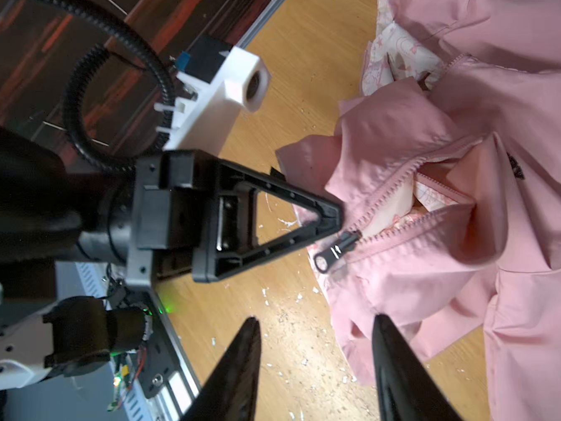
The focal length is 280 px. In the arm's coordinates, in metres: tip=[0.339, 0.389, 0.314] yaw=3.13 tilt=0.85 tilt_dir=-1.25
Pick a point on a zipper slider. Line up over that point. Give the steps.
Zipper slider: at (327, 256)
Where the gripper would land: (359, 303)
Offset right in the picture ≈ -0.013 m
Offset up in the picture ≈ 0.026 m
Picture right, in the arm's axes = (cos(yaw), sin(yaw)) = (cos(3.13), sin(3.13)) = (-1.000, 0.012)
Picture up, in the arm's axes = (-sin(yaw), cos(yaw)) = (-0.012, -1.000)
Move = offset right × picture right + offset up × picture up = -0.013 × (-1.000, 0.012) + 0.026 × (-0.012, -1.000) = (0.013, -0.026) m
Target = tip + move = (0.339, 0.389) + (0.013, -0.026) = (0.352, 0.363) m
Length of the move = √(0.013² + (-0.026)²) = 0.029 m
Lined up already (within 0.02 m)? 0.029 ≥ 0.02, so no
